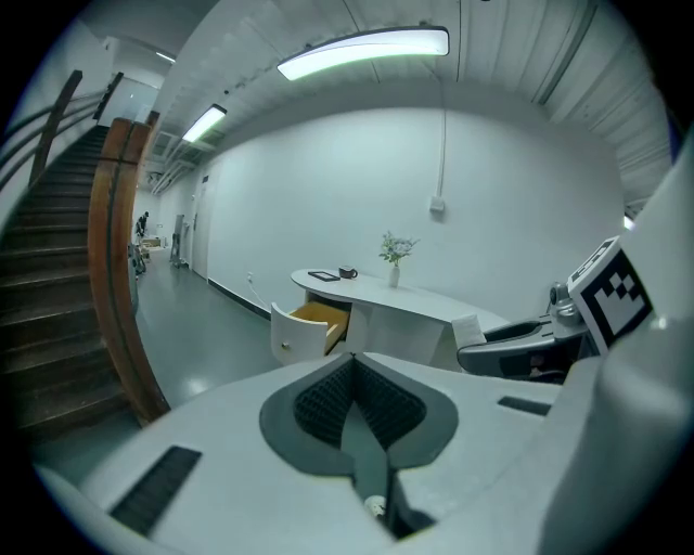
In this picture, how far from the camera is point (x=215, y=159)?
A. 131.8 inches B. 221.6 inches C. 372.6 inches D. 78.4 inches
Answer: D
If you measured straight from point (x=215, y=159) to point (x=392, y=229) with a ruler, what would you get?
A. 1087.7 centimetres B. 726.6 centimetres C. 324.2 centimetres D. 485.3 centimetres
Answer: C
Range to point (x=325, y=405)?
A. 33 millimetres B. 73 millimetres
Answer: B
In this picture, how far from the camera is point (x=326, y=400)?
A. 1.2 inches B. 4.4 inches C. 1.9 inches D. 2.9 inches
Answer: D
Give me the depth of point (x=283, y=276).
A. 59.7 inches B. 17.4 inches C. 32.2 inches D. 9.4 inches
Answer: A
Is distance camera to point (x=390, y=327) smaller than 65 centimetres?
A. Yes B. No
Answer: B
